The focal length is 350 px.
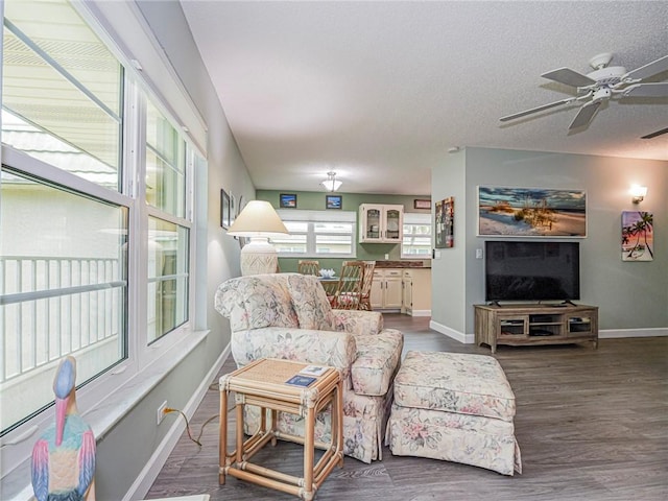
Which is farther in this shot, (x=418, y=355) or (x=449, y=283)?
(x=449, y=283)

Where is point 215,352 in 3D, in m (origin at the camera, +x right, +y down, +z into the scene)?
(-1.04, 0.89, 3.10)

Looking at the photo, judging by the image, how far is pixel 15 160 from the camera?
0.90 metres

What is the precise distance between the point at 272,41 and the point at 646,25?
2199 millimetres

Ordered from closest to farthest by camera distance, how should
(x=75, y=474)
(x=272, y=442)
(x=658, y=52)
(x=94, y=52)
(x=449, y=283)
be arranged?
(x=75, y=474) → (x=94, y=52) → (x=272, y=442) → (x=658, y=52) → (x=449, y=283)

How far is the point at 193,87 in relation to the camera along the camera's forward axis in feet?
7.31

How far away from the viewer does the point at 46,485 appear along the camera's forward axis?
2.24 feet

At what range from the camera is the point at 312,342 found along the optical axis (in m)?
1.85

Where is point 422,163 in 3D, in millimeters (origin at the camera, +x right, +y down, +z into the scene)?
(1285, -1269, 5141)

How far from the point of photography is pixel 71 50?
125 cm

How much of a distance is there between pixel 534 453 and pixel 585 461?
0.23 meters

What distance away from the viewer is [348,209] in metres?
7.51

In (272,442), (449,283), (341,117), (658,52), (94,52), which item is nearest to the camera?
(94,52)

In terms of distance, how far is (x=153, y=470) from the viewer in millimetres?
1610

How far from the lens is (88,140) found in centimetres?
136

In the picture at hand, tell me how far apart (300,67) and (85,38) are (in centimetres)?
148

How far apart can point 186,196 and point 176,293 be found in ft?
2.32

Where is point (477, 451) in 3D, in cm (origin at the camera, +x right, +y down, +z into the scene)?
(71, 99, 174)

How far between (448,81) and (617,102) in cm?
167

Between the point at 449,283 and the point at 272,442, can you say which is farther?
the point at 449,283

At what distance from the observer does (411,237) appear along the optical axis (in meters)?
7.84

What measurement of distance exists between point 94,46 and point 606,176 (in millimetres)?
5723
